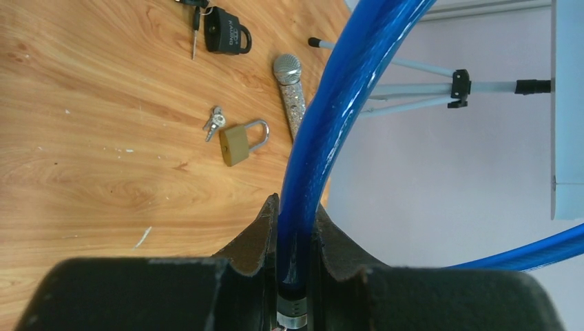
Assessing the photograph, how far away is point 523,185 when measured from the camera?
2.212ft

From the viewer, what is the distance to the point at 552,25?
0.439m

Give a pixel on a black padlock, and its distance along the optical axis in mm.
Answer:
(228, 31), 403 mm

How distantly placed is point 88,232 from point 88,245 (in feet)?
0.043

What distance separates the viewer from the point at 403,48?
857mm

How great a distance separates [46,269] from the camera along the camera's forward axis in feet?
0.899

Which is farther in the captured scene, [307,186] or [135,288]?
[307,186]

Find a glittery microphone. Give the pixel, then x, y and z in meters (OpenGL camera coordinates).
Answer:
(289, 90), at (-0.014, 0.143, -0.551)

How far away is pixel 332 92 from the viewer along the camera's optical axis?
0.077 meters

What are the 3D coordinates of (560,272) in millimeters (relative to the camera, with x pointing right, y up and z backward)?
(563, -221, -629)

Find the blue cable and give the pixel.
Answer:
[331,111]

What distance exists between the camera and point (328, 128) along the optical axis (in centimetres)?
8.0

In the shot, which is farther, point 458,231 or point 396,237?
point 396,237

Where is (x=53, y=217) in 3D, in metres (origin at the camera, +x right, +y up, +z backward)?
(-0.227, -0.046, -0.274)

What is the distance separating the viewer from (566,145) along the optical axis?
1.437 ft

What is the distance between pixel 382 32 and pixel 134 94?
33.2 cm

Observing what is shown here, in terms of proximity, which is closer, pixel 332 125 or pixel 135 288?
pixel 135 288

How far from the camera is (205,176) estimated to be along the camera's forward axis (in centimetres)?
43.3

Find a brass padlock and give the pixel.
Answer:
[237,144]

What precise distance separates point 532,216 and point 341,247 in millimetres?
776

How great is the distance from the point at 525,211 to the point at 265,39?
0.674 m
